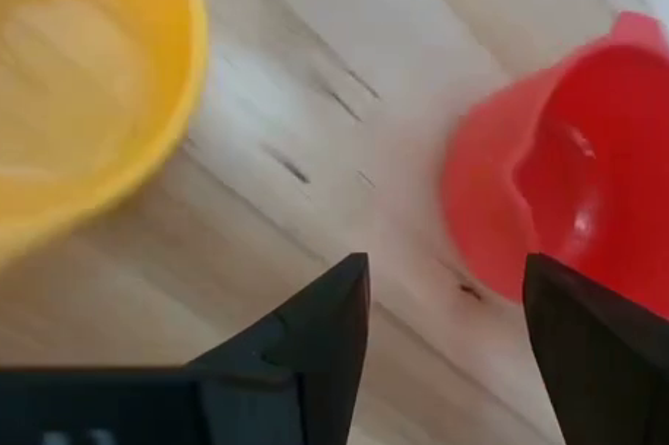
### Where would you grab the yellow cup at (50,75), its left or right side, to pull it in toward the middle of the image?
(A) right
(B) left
A

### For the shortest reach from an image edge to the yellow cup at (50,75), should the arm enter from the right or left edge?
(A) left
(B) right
A

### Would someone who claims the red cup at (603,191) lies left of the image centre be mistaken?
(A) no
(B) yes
B

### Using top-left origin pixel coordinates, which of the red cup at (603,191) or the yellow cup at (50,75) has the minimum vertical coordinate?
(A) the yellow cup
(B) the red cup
A

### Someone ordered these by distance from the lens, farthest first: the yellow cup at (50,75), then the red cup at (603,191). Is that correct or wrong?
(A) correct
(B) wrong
B

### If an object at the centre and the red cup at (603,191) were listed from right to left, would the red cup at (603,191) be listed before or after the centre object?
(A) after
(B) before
B

